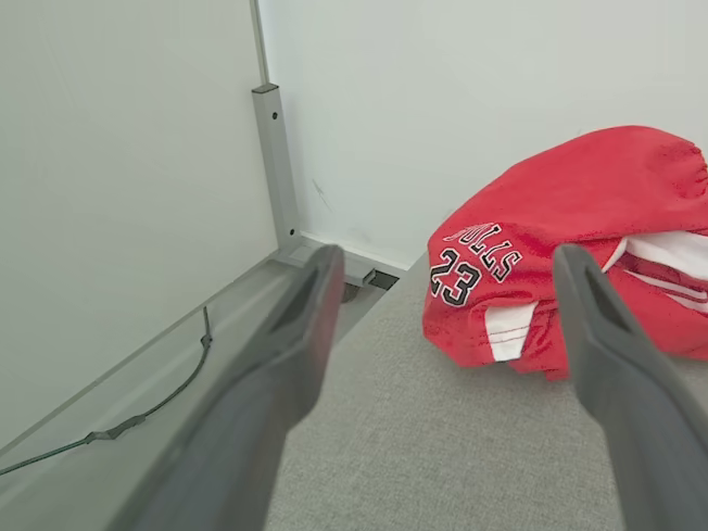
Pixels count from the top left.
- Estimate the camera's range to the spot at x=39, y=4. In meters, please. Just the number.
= 0.559
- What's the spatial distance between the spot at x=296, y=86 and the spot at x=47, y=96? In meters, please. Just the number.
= 0.364
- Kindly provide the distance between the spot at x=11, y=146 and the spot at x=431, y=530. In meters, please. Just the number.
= 0.561
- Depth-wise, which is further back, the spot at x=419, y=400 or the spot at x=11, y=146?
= spot at x=11, y=146
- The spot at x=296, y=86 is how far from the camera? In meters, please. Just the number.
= 0.856
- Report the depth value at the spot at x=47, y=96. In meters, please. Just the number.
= 0.598
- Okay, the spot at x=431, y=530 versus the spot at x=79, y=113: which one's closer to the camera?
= spot at x=431, y=530
